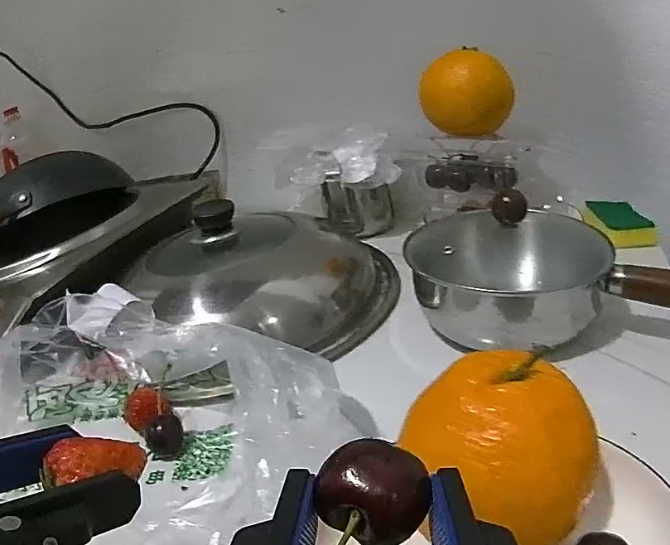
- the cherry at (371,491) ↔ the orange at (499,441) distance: 8.5 cm
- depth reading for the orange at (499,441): 17.0 cm
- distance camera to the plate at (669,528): 17.4 cm
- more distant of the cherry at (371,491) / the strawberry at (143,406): The strawberry
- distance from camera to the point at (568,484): 16.4 cm
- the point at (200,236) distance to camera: 47.2 cm
